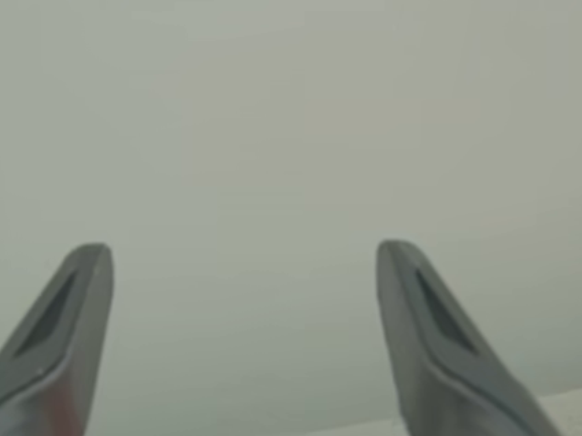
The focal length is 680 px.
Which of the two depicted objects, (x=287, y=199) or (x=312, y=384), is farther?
(x=312, y=384)

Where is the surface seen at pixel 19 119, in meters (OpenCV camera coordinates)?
(-0.219, -0.080, 0.520)

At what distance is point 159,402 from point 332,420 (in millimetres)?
171

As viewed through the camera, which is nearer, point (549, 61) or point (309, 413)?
point (549, 61)

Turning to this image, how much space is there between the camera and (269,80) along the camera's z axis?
0.538 meters

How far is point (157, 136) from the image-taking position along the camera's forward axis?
0.541 meters

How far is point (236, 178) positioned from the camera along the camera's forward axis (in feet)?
1.852

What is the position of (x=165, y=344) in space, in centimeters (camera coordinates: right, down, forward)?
(-11.7, 11.8, 61.3)

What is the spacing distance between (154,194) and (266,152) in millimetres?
101

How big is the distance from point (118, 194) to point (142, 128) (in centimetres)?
6.1

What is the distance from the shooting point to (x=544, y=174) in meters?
0.603

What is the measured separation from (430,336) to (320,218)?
1.645ft

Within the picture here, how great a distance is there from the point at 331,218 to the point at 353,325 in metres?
0.110

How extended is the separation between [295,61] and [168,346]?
0.927ft

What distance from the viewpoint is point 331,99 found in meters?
0.551

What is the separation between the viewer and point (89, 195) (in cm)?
55.1

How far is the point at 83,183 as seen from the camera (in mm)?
546

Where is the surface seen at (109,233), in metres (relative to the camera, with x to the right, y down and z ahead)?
(-0.157, 0.013, 0.564)

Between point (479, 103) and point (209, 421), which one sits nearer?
point (479, 103)

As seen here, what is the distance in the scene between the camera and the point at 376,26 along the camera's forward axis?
21.08 inches

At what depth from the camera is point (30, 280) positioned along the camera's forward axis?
0.569 m
